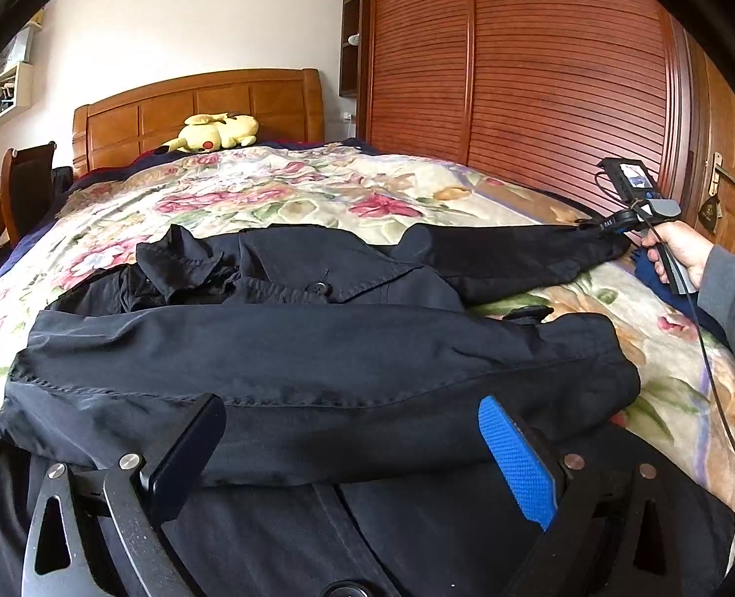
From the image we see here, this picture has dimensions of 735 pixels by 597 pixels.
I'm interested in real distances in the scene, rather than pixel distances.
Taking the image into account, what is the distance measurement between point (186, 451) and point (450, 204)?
1.976 feet

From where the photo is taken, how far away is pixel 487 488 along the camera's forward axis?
11.9cm

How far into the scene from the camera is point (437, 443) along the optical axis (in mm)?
132

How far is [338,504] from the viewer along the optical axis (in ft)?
0.397

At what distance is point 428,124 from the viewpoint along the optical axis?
1.030 meters

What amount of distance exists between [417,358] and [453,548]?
115mm

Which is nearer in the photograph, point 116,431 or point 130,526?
point 130,526

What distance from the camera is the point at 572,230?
1.421ft

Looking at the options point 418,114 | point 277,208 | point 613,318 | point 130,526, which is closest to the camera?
point 130,526

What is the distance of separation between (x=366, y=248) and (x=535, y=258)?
0.232m

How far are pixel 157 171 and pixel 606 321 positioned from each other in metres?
1.396

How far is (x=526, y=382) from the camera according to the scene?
6.18 inches

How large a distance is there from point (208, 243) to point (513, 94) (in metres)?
0.896

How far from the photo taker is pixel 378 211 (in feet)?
1.721

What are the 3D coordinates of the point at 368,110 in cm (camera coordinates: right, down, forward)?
(1.8, -93.6, 131.0)

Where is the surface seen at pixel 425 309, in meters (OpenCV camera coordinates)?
(0.039, 0.007, 0.203)

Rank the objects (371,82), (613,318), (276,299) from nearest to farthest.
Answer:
(276,299) → (613,318) → (371,82)

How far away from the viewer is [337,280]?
278 mm

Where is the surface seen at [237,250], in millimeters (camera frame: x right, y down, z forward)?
(-144, -55, 317)

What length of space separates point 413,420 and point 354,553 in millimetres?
70

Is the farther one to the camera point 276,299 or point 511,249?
point 511,249

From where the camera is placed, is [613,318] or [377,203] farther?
[377,203]

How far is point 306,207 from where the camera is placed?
20.67 inches
